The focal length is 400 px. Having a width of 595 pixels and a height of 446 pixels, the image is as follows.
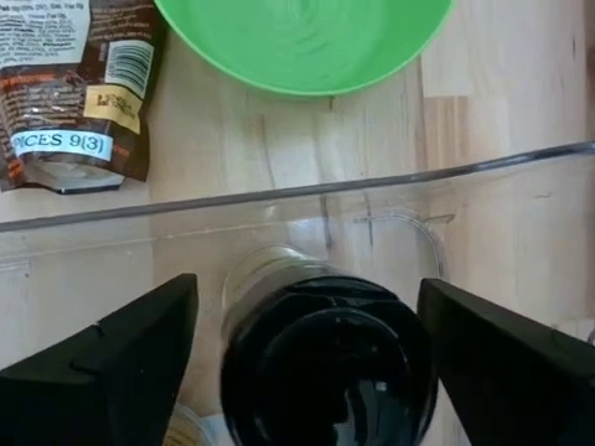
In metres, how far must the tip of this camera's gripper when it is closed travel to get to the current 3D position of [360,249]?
0.088

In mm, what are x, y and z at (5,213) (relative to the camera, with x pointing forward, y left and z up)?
(166, 127, 4)

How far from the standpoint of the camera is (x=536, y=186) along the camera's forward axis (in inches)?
8.22

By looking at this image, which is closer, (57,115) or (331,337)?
(331,337)

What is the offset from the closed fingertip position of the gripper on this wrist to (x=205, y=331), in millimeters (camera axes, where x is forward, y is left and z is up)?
(71, 46, -30)

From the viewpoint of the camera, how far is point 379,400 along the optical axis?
0.256 feet

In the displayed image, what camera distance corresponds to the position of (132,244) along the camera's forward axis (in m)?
0.175

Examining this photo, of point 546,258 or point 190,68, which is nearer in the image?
point 190,68

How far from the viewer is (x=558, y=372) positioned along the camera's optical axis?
6.3 centimetres

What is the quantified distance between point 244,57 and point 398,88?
0.245 feet

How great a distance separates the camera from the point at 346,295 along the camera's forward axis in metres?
0.079

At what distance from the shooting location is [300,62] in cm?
18.4

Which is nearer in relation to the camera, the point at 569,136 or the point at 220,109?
the point at 220,109

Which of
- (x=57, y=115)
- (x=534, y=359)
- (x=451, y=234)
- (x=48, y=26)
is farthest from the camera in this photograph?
(x=451, y=234)

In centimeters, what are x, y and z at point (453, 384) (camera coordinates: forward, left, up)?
(9.1, -3.4, -3.6)

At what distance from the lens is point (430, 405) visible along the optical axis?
0.083 m

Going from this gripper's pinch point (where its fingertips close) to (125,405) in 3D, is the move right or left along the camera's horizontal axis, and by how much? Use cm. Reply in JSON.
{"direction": "left", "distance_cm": 3.2}

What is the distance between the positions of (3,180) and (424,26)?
173 mm

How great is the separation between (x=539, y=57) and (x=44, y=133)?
0.230m

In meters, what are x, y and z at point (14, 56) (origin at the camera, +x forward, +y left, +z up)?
(0.154, 0.114, 0.067)

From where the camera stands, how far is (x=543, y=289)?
0.210 metres

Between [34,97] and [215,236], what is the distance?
0.089m

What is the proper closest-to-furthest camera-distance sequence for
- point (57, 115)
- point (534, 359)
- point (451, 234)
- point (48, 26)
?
1. point (534, 359)
2. point (57, 115)
3. point (48, 26)
4. point (451, 234)

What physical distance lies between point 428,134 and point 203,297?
0.434 ft

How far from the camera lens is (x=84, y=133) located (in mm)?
140

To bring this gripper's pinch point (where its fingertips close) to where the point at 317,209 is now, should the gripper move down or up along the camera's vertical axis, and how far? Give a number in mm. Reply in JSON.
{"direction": "up", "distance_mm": 25}

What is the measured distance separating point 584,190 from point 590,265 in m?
0.039
